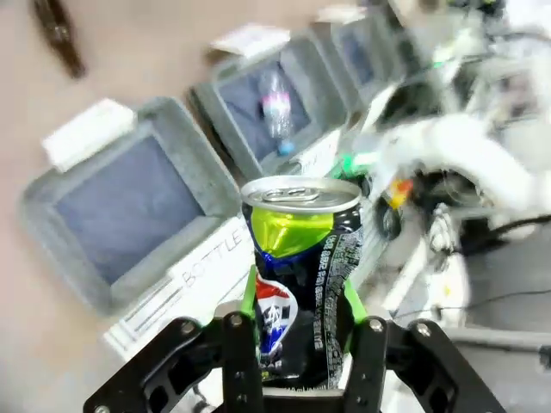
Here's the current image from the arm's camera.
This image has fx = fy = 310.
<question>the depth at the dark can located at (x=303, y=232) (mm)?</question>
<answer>111 millimeters</answer>
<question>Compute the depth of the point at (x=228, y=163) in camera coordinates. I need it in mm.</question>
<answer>589 millimeters</answer>
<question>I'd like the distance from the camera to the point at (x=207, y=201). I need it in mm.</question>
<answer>535 millimeters</answer>
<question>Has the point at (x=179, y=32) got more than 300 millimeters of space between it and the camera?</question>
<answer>yes</answer>
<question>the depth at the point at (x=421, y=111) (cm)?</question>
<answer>191.9 centimeters</answer>
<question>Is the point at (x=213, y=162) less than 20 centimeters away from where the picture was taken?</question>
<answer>no</answer>
